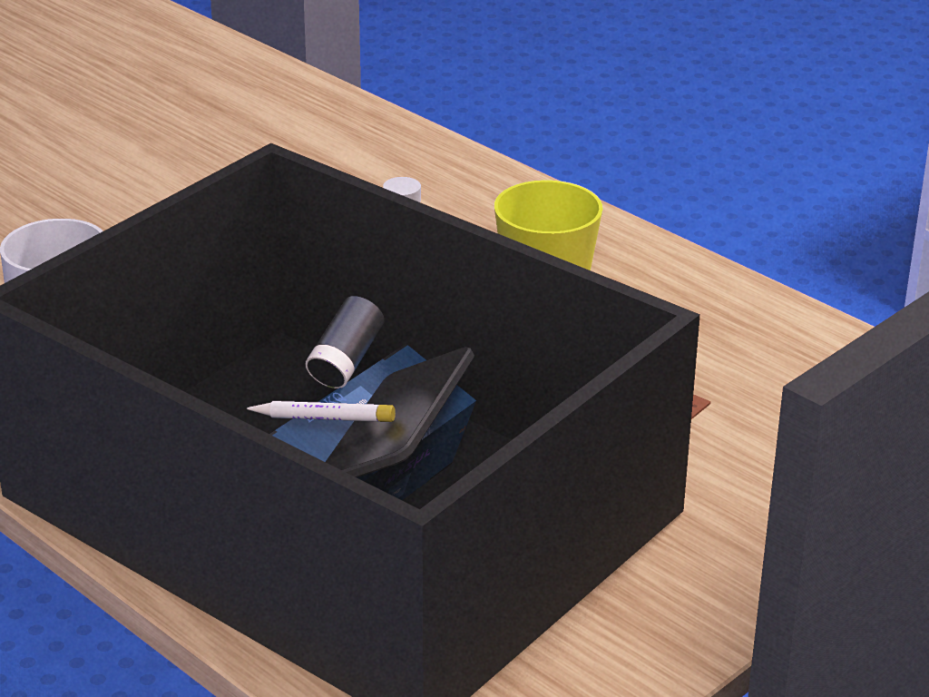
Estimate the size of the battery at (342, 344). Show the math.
Actual span ~ 6.9 cm
Opposite edges: (319, 382), (370, 301)
Span in the image = sqrt((370 - 319)**2 + (382 - 301)**2) = 96 px
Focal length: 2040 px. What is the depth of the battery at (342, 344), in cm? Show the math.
Distance = focal length * actual span / span in the image = 2040 * 6.9 / 96 = 146.6 cm
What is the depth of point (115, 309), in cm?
151.0
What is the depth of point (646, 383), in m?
1.370
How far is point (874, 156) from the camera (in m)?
3.310
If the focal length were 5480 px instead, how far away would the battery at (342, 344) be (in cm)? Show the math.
Distance = focal length * actual span / span in the image = 5480 * 6.9 / 96 = 393.9 cm
